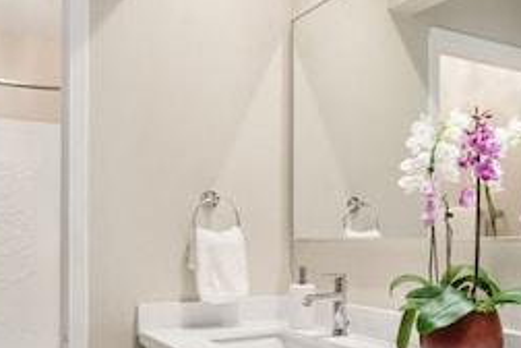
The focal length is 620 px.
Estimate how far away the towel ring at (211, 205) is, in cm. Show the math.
Edges: (191, 219), (242, 219)
Physical size ≈ 16.6 cm
Size in the image = 242 − 191 = 51 px
Depth = focal length × physical size / size in the image = 620 × 16.6 / 51 = 201.8 cm
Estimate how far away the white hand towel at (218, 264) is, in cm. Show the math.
Edges: (221, 230), (221, 303)
Physical size ≈ 23.2 cm
Size in the image = 303 − 230 = 73 px
Depth = focal length × physical size / size in the image = 620 × 23.2 / 73 = 197.0 cm
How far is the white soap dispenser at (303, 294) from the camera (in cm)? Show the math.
Edges: (303, 266), (300, 329)
Physical size ≈ 19.9 cm
Size in the image = √((303 − 300)² + (329 − 266)²) = 63 px
Depth = focal length × physical size / size in the image = 620 × 19.9 / 63 = 195.8 cm
